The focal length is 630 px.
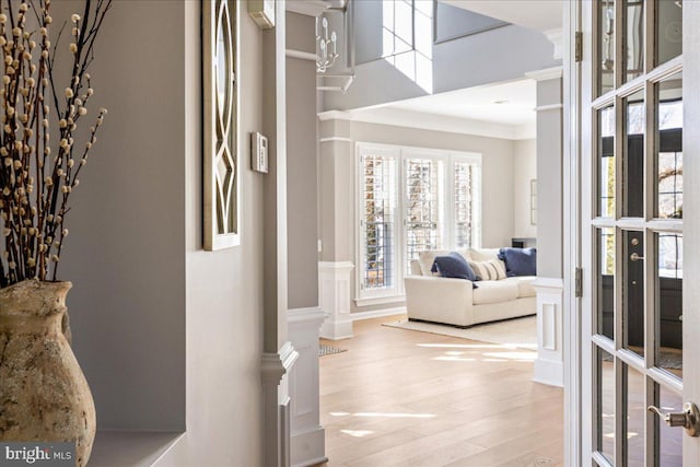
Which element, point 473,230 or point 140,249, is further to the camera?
point 473,230

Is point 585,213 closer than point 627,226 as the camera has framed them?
No

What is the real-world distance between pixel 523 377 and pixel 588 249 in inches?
134

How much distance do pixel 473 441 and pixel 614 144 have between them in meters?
2.34

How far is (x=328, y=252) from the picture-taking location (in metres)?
7.21

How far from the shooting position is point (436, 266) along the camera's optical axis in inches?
307

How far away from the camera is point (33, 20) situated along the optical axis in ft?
3.83

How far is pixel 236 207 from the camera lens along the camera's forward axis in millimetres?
1552

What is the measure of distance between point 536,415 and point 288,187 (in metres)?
2.30

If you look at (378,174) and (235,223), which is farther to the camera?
(378,174)

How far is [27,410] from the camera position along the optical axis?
2.88 ft

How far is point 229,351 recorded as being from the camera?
5.03 feet

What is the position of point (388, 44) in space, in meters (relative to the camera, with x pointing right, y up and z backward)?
(0.44, 2.13, -7.11)

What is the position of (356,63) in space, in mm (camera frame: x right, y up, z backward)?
(70, 1982, -7387)

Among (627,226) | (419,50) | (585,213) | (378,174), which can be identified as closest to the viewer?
(627,226)

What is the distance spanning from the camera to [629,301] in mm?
1695

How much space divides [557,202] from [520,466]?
2.41m

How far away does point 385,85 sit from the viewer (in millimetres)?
7051

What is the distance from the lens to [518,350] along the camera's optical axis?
20.5 feet

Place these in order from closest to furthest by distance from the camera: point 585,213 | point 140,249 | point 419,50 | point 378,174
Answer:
point 140,249 → point 585,213 → point 419,50 → point 378,174

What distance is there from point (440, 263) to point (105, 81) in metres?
6.78

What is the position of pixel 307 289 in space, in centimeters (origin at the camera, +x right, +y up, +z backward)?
(-22, -29, -329)

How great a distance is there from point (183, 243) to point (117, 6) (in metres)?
0.47
